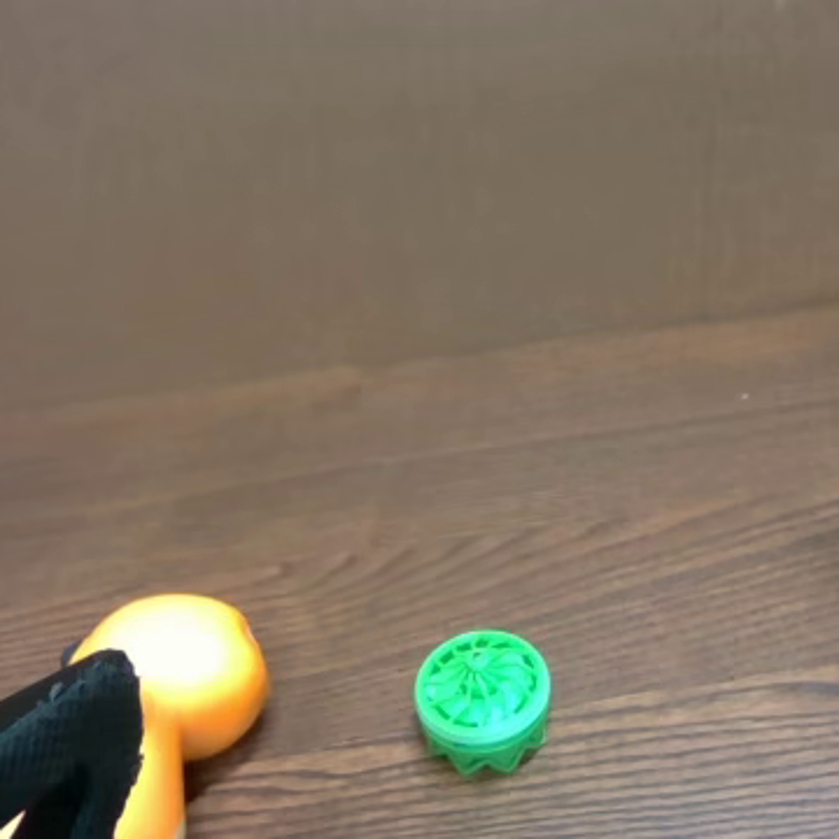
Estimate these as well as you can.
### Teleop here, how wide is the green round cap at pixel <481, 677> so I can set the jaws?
4.9 cm

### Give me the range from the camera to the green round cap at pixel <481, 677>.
Roughly 28.5 cm.

